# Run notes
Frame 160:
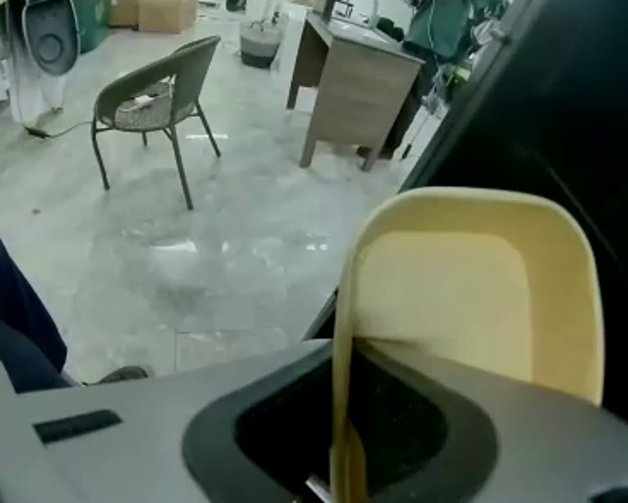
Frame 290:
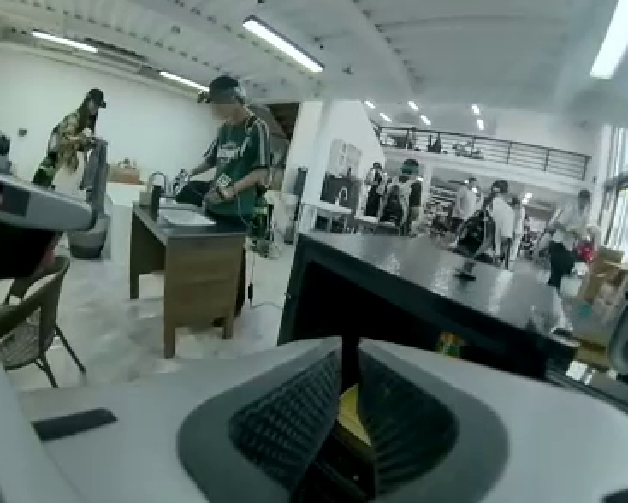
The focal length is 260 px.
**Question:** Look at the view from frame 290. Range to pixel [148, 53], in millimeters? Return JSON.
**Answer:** {"answer_mm": 3424}

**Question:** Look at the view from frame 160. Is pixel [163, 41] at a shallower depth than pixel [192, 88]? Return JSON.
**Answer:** {"answer": false}

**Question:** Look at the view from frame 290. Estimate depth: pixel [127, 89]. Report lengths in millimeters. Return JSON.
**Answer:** {"answer_mm": 3899}

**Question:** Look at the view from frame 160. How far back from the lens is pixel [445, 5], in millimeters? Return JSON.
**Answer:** {"answer_mm": 795}

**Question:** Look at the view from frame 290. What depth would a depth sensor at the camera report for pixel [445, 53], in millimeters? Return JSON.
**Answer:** {"answer_mm": 2026}

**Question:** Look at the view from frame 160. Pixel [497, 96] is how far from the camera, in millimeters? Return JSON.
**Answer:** {"answer_mm": 136}

